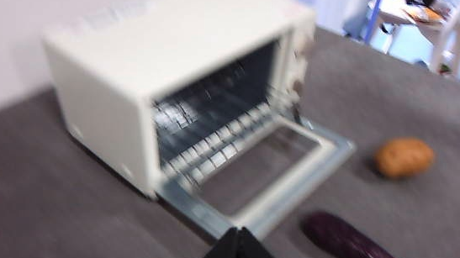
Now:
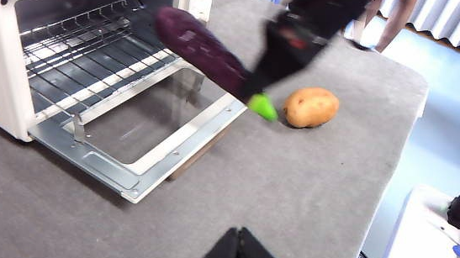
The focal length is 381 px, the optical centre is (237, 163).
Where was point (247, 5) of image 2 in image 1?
[340, 50]
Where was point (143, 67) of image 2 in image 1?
[244, 128]
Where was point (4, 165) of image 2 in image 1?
[136, 217]
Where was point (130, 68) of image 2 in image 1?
[233, 129]
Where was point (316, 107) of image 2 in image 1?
[409, 161]
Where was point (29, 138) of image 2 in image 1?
[156, 195]
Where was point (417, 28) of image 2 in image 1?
out of view
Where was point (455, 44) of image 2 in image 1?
out of view
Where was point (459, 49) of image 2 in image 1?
out of view
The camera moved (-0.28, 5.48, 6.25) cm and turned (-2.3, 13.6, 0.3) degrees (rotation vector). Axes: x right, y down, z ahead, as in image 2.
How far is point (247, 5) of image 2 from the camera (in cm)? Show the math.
Same point in image 1: (340, 50)
Lens distortion: small
Corrected for the turn = (340, 50) rotated by (2.3, -13.6, -0.3) degrees = (247, 37)
Disparity in y = 37 - 5 = 32 px
Pixels from centre = 37 - 163 = -126 px
Depth = (focal length × move down - pixels from centre × move ahead) / disparity = (381 × 5.48 - (-126) × 6.25) / 32 = (2087.88 - (-787.5)) / 32 = 2875.38 / 32 = 89.9 cm
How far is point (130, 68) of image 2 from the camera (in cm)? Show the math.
Same point in image 1: (233, 129)
Lens distortion: small
Corrected for the turn = (233, 129) rotated by (2.3, -13.6, -0.3) degrees = (140, 112)
Disparity in y = 112 - 68 = 44 px
Pixels from centre = 112 - 163 = -51 px
Depth = (focal length × move down - pixels from centre × move ahead) / disparity = (381 × 5.48 - (-51) × 6.25) / 44 = (2087.88 - (-318.75)) / 44 = 2406.63 / 44 = 54.7 cm
